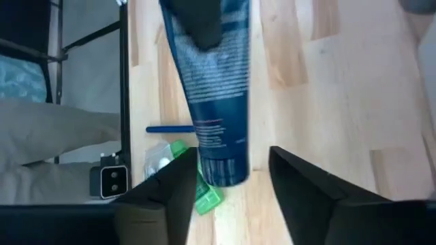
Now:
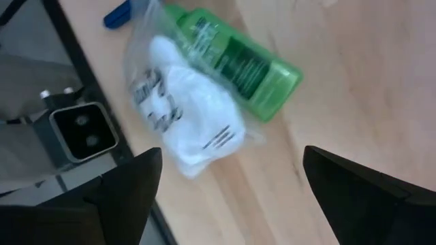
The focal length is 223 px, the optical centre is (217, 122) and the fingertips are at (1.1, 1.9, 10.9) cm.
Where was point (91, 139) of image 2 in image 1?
[114, 187]
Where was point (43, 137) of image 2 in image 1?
[91, 179]
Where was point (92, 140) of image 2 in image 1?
[114, 187]
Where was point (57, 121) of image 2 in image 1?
[102, 173]
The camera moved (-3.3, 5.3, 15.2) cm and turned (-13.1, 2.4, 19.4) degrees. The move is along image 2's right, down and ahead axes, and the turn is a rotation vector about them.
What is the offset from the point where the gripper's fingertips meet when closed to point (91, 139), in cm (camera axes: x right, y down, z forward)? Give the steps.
Same point in image 1: (114, 187)
Lens distortion: small
Corrected for the turn = (114, 187) rotated by (13.1, -2.4, -19.4) degrees = (127, 166)
Parallax in x = 127 - 91 = 36 px
Pixels from centre = 127 - 217 = -90 px
Depth = (focal length * move right - pixels from centre * move ahead) / parallax = (223 * (-3.3) - (-90) * 15.2) / 36 = (-735.9 - (-1368)) / 36 = 632.1 / 36 = 17.6 cm
Right of the camera = (x - centre x) * depth / focal length = (91 - 217) * 17.6 / 223 = -9.9 cm
Down from the camera = (y - centre y) * depth / focal length = (139 - 122) * 17.6 / 223 = 1.3 cm
From the fingertips = (right, down, depth) - fingertips = (-9.9, 1.3, 17.6) - (1.1, 1.9, 10.9) = (-11.0, -0.6, 6.7) cm
Between the fingers? no
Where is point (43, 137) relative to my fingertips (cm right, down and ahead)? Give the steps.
Same point in image 1: (91, 179)
Lens distortion: small
Corrected for the turn = (91, 179) rotated by (13.1, -2.4, -19.4) degrees = (103, 167)
Parallax in x = 103 - 43 = 60 px
Pixels from centre = 103 - 217 = -114 px
Depth = (focal length * move right - pixels from centre * move ahead) / parallax = (223 * (-3.3) - (-114) * 15.2) / 60 = (-735.9 - (-1732.8)) / 60 = 996.9 / 60 = 16.6 cm
Right of the camera: about -13.2 cm
Down from the camera: about 1.2 cm
From the fingertips = (right, down, depth) - fingertips = (-13.2, 1.2, 16.6) - (1.1, 1.9, 10.9) = (-14.3, -0.7, 5.7) cm
Between the fingers? no
